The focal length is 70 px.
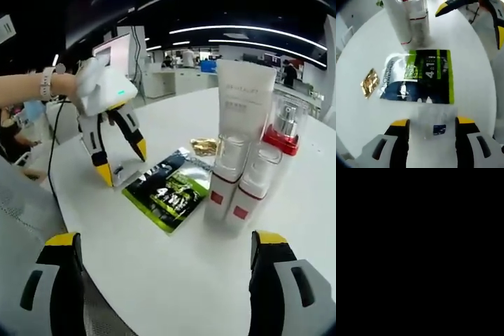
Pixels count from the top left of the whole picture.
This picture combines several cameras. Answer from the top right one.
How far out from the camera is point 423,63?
151 millimetres

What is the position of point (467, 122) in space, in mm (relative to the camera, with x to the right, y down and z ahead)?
(57, 48, 69)

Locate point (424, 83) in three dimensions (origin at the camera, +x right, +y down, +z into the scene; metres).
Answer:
(0.009, -0.001, 0.138)

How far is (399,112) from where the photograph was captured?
0.435 feet

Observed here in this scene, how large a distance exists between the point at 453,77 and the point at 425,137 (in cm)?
12.8

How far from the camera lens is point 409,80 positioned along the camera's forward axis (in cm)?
14.4

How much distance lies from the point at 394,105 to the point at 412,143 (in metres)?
0.08

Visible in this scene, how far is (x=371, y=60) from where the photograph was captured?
7.62 inches

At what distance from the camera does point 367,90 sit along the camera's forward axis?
0.16m

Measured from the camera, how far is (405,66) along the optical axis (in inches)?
6.16

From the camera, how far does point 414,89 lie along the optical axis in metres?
0.14

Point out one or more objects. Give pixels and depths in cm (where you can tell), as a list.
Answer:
- red band [417,18]
- white tube [399,20]
- small crinkled gold foil packet [369,82]: 16.7 cm
- small clear sachet [433,122]

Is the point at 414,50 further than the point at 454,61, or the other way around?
the point at 414,50

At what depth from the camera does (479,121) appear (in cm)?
9.9

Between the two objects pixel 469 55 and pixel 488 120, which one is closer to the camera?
pixel 488 120

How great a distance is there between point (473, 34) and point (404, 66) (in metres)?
0.26

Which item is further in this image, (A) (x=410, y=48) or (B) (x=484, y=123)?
(A) (x=410, y=48)

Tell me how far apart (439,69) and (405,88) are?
0.07 m
